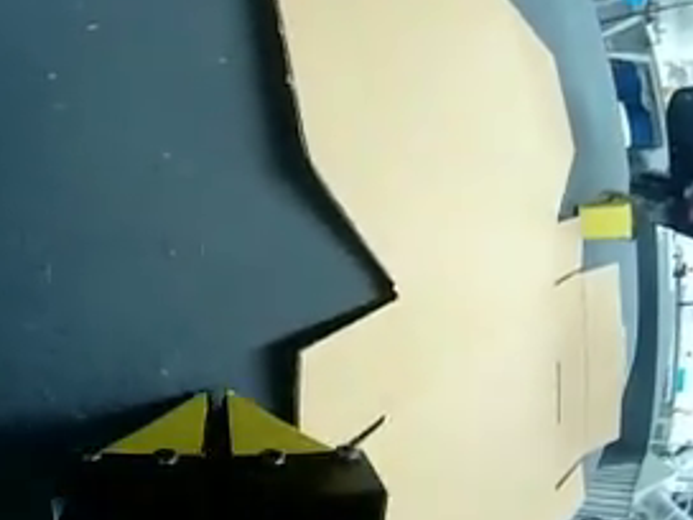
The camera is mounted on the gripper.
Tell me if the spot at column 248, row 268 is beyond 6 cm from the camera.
Yep.
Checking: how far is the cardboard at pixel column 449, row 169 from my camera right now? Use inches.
The camera is 8 in from the cardboard at pixel column 449, row 169.
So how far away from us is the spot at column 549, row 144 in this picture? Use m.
The spot at column 549, row 144 sits about 0.31 m away.
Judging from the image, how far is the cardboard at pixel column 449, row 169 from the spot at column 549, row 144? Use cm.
Roughly 15 cm in a straight line.
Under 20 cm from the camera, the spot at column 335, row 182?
Yep.
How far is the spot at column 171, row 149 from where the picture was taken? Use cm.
Roughly 10 cm.
